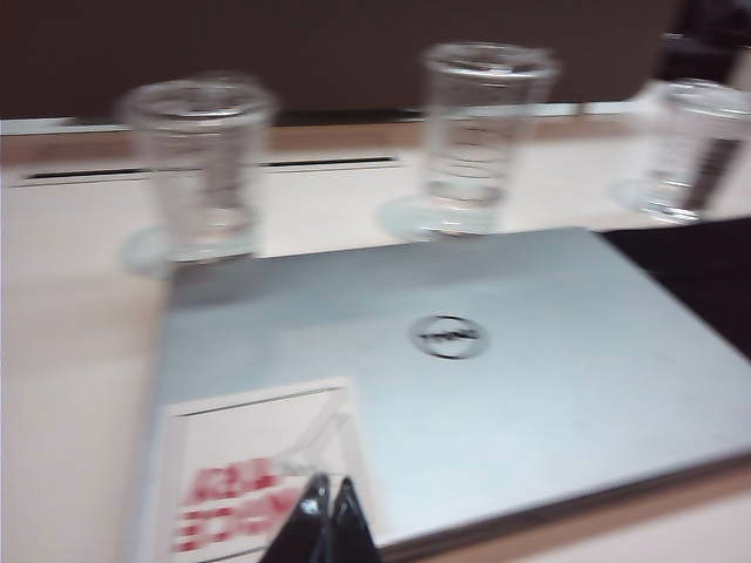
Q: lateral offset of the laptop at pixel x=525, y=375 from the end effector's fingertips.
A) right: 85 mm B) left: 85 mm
A
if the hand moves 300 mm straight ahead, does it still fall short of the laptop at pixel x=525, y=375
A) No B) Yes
A
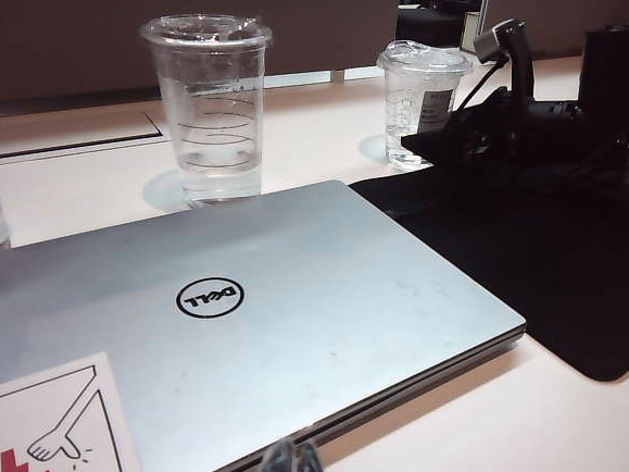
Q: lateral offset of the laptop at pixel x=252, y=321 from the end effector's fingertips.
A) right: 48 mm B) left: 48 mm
B
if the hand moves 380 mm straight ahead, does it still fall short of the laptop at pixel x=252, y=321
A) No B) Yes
A
